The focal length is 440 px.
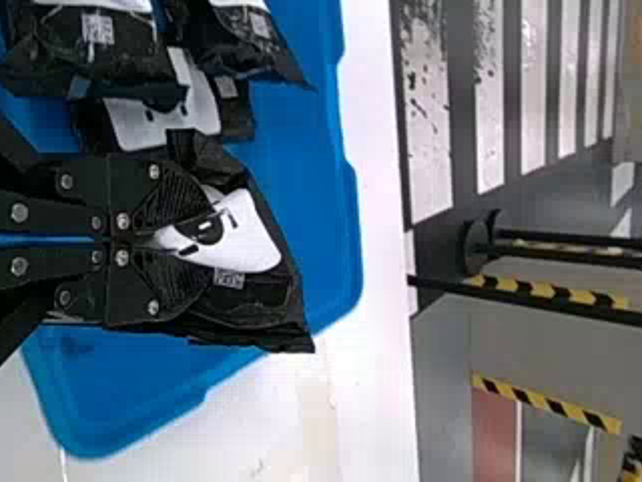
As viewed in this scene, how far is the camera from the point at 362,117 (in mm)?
462

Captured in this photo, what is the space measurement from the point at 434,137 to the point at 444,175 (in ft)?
0.70

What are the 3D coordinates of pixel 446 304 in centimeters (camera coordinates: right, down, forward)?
(67.7, 34.1, 231.0)

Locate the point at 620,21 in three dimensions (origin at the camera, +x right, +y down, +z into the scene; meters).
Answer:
(3.658, -2.687, 5.049)

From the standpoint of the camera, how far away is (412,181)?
195.3 cm

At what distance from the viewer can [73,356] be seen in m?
0.26

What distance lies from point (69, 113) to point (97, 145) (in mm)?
26

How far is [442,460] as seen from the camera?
248.0 centimetres

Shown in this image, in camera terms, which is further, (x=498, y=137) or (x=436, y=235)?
(x=498, y=137)

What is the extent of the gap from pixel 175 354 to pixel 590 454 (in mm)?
7738

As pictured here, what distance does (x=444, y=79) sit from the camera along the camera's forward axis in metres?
2.08

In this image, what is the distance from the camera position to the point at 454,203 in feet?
7.50

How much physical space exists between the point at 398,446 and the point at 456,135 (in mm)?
1928

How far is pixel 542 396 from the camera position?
2332mm

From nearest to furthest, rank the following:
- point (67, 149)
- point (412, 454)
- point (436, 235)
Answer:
point (67, 149)
point (412, 454)
point (436, 235)

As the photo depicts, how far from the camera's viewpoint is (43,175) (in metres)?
0.13

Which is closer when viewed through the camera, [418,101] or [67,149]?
[67,149]

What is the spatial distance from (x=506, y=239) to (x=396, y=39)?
159.9 cm

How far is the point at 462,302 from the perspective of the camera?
2445 millimetres

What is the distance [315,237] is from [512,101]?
282.5cm

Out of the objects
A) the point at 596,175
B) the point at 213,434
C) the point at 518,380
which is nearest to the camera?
the point at 213,434

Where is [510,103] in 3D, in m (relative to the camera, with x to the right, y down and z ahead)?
(1.221, -0.887, 2.720)

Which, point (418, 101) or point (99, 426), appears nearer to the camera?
point (99, 426)
